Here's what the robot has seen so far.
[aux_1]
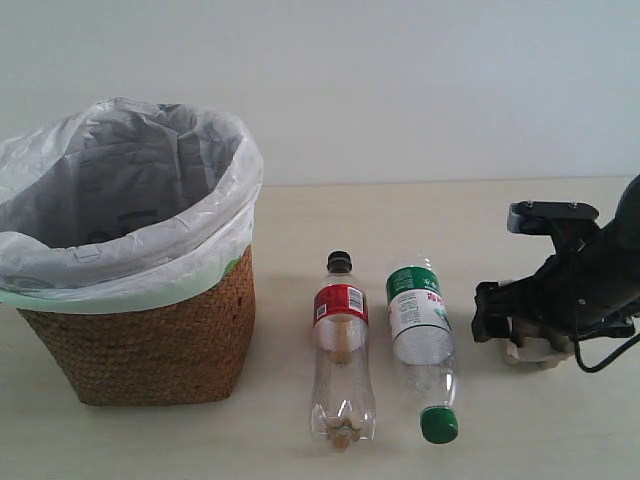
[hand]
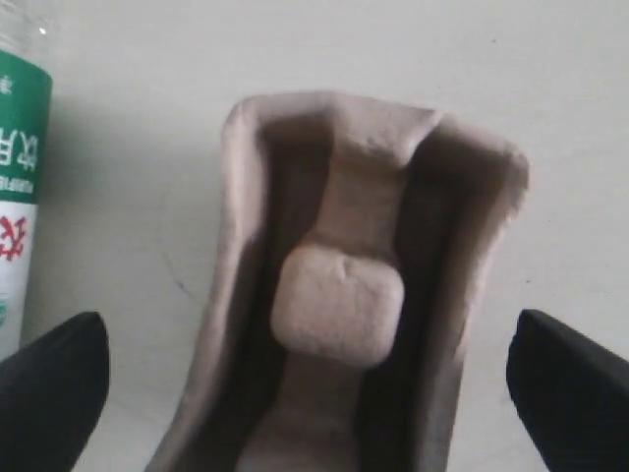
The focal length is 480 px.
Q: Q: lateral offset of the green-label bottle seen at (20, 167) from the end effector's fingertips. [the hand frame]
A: left: 0.076 meters
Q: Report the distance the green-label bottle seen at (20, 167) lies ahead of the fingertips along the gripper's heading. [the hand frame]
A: 0.023 meters
